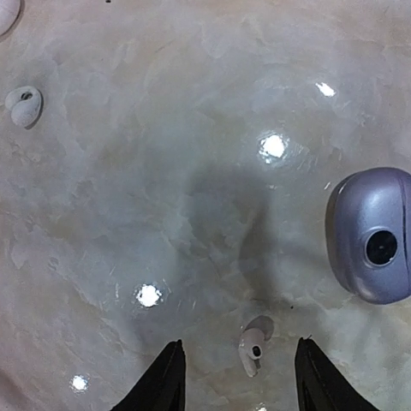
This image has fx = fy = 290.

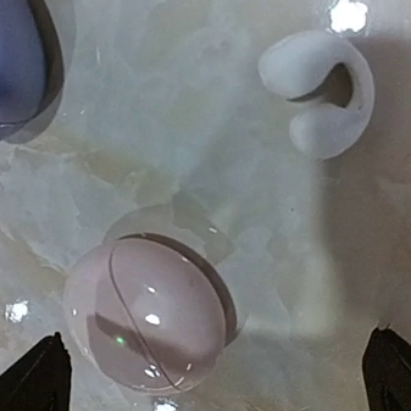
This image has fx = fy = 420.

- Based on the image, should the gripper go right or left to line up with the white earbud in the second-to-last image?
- Left.
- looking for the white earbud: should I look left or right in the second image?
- Right.
